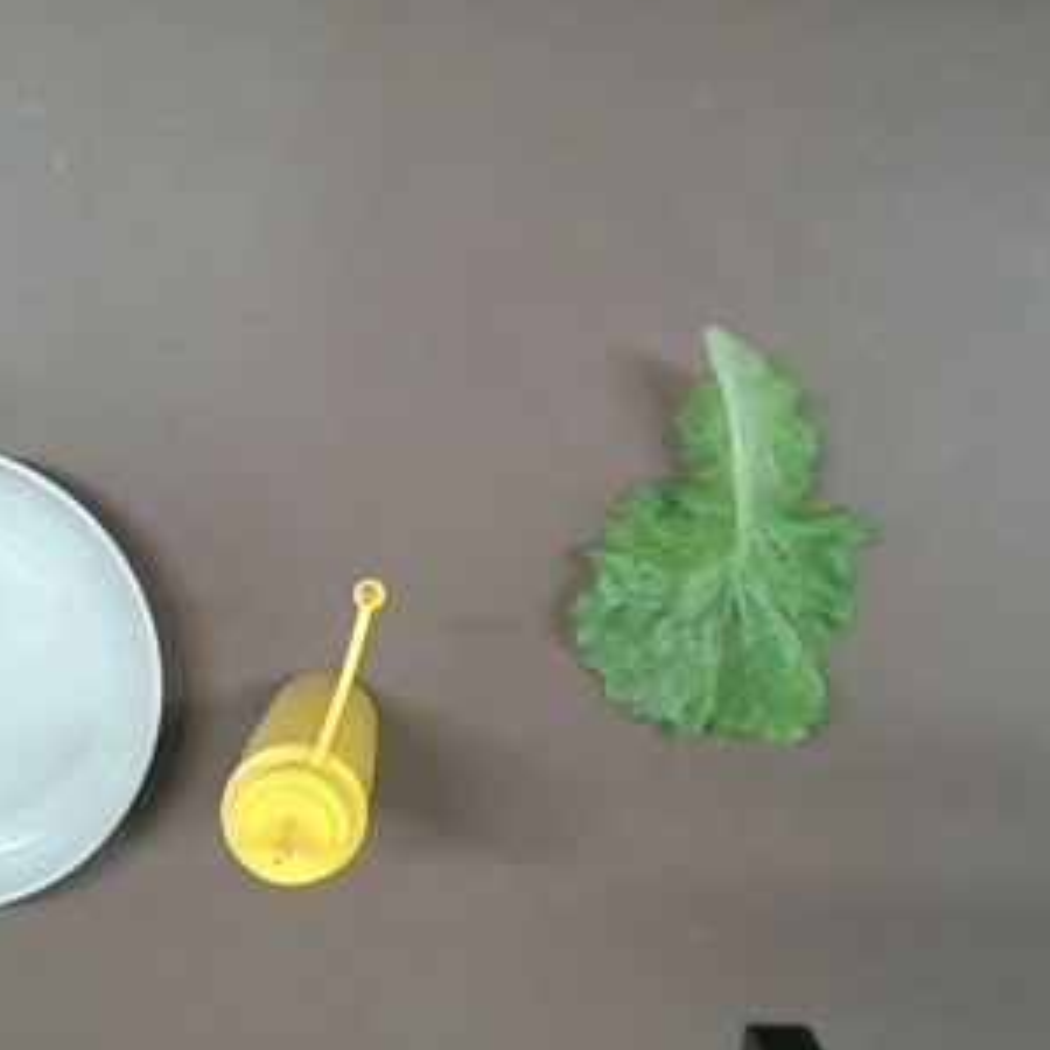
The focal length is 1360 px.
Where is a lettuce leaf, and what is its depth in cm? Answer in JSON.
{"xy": [712, 600], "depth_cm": 55.6}
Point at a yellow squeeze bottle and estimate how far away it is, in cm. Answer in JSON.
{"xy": [292, 803], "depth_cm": 43.1}
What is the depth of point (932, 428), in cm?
56.8
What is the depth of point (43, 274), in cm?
56.4
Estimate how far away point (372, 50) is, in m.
0.553
